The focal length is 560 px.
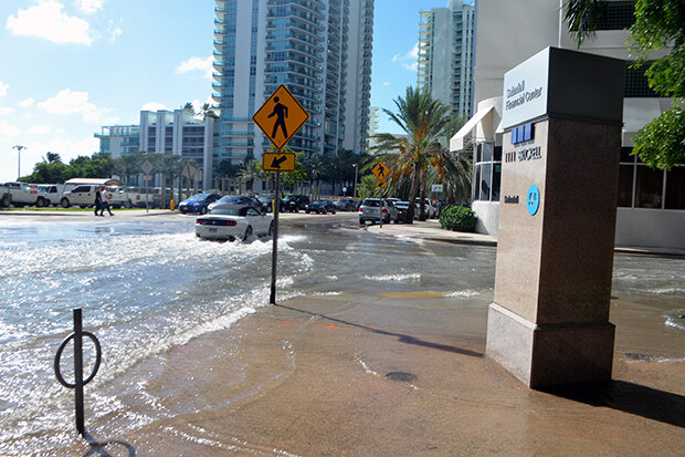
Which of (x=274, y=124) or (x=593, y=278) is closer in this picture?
(x=593, y=278)

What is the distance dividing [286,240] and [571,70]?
16.6m

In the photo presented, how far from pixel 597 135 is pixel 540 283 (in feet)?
4.89

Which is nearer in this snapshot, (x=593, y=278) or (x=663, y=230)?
(x=593, y=278)

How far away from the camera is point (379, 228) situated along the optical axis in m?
31.7

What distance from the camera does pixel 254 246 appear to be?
18.2m

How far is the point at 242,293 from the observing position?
990 centimetres

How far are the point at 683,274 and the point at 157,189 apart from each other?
48.7 m

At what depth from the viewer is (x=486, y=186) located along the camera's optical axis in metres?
28.7

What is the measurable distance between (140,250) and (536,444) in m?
13.7

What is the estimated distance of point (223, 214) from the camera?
1933 cm

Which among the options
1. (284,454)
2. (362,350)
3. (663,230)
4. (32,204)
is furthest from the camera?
(32,204)

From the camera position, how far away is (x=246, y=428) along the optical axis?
4199 mm

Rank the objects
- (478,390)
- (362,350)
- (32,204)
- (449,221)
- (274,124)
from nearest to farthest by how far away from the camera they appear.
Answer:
(478,390), (362,350), (274,124), (449,221), (32,204)

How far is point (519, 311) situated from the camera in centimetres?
546

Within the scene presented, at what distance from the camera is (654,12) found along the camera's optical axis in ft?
30.2

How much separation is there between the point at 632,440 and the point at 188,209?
36.9 m

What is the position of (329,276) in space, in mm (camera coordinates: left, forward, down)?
(282, 12461, 1054)

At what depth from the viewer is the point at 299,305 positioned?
352 inches

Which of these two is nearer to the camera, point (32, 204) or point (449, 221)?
point (449, 221)

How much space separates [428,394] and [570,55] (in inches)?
131

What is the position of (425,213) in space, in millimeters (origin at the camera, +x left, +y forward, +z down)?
(-6869, 46250, -1274)

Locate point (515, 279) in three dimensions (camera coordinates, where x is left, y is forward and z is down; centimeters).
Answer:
(-172, 558, 50)
